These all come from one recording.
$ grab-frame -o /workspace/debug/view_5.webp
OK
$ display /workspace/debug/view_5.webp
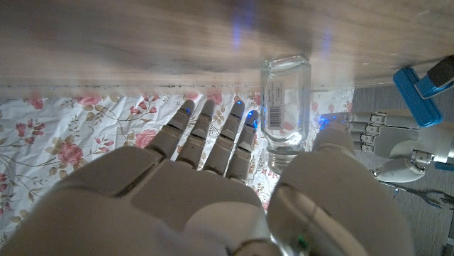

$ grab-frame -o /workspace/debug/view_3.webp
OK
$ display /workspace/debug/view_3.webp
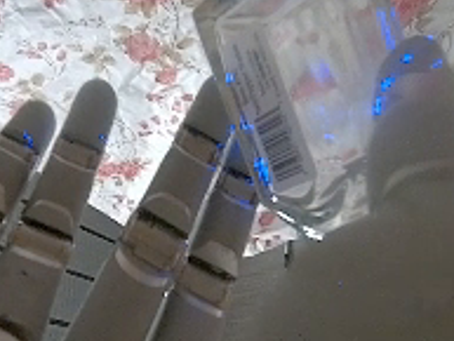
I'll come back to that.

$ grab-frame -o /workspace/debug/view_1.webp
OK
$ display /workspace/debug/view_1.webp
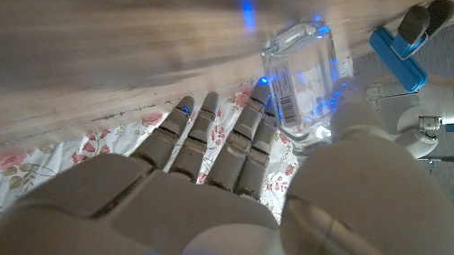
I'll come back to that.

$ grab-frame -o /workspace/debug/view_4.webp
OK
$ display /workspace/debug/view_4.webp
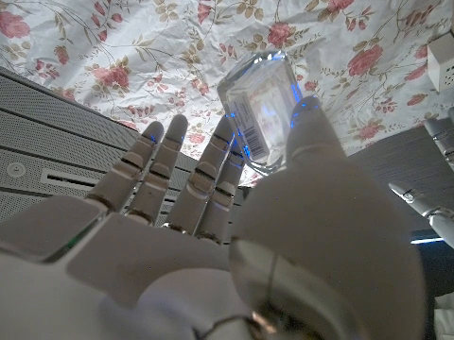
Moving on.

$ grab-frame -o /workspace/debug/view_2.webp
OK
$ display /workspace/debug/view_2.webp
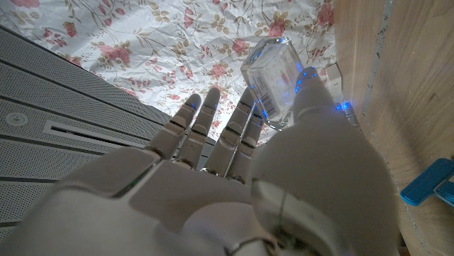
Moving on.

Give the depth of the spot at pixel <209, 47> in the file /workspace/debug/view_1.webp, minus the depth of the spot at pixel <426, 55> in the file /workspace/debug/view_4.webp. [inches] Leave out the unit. -23
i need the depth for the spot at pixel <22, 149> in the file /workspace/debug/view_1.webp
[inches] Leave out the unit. 15
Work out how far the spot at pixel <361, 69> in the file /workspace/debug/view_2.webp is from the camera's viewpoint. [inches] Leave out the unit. 17
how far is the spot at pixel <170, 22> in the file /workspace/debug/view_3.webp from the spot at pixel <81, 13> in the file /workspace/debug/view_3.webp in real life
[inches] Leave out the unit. 4
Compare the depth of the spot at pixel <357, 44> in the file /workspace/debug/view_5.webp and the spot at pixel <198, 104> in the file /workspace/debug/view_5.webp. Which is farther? spot at pixel <198, 104> in the file /workspace/debug/view_5.webp
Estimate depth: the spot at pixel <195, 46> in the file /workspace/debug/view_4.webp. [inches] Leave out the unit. 20
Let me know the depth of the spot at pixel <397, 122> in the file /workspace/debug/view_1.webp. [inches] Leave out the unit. 12
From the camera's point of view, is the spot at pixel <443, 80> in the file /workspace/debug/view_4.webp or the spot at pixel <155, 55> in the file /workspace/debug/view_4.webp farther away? spot at pixel <443, 80> in the file /workspace/debug/view_4.webp
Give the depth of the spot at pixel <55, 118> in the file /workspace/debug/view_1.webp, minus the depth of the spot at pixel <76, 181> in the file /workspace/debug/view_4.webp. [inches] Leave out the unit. -39
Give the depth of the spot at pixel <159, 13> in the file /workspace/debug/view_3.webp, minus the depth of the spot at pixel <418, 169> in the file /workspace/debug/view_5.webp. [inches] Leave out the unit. 14
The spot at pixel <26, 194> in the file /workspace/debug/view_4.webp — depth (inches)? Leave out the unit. 39
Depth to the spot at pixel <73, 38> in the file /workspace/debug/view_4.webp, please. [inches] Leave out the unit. 18
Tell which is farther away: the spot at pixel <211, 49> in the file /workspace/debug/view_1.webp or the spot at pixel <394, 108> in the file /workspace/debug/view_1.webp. spot at pixel <394, 108> in the file /workspace/debug/view_1.webp
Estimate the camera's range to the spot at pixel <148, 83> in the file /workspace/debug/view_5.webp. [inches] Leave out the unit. 9
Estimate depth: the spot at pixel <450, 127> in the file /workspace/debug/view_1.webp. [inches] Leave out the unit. 10
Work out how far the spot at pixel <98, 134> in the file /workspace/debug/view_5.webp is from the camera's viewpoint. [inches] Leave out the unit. 18
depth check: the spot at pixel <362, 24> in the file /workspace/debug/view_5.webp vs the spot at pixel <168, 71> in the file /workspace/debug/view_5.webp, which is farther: spot at pixel <168, 71> in the file /workspace/debug/view_5.webp
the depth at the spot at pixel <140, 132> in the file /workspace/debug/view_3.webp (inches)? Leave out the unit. 33
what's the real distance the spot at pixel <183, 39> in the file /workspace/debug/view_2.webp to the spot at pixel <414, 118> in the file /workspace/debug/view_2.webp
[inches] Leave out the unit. 24
